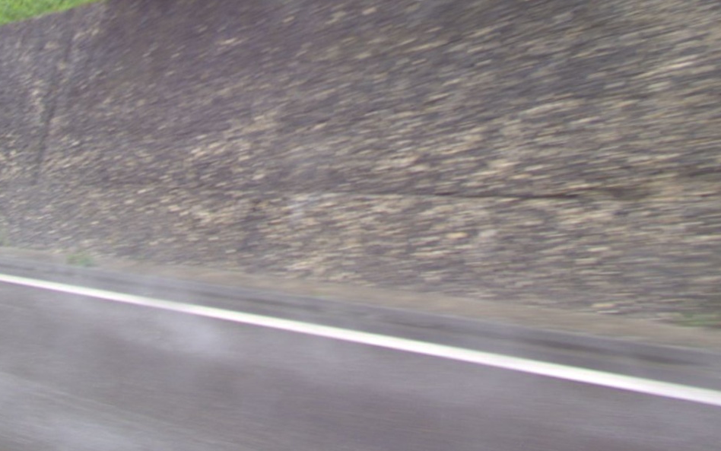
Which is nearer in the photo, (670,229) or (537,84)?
(670,229)

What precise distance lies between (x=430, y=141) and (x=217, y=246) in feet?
9.79

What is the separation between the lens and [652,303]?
6.79 meters

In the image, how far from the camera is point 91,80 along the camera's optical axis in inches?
453

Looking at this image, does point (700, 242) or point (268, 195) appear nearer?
point (700, 242)

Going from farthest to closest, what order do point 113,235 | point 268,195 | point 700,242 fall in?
point 113,235 → point 268,195 → point 700,242

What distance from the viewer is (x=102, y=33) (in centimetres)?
1163

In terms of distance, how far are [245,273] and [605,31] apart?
180 inches

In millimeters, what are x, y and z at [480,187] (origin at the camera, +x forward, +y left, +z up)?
(7674, -1135, 369)

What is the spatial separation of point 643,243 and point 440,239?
1.81 meters

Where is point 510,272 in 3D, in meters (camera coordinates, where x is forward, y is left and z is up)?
(7.46, -1.36, -0.41)

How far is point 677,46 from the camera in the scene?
23.3 feet

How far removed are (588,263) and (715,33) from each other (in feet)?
7.07

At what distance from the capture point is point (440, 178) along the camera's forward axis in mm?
7963

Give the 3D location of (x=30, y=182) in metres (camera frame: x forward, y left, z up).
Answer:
(11.83, 5.41, 0.67)

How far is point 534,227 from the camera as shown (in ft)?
24.3

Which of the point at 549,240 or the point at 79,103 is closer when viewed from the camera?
the point at 549,240

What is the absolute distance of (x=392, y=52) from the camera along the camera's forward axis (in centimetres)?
861

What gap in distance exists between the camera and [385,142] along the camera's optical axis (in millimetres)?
8289

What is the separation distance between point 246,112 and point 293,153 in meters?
0.99

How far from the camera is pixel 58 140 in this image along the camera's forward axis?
1163cm

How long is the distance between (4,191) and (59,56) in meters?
2.44

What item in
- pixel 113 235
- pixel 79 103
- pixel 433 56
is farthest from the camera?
pixel 79 103
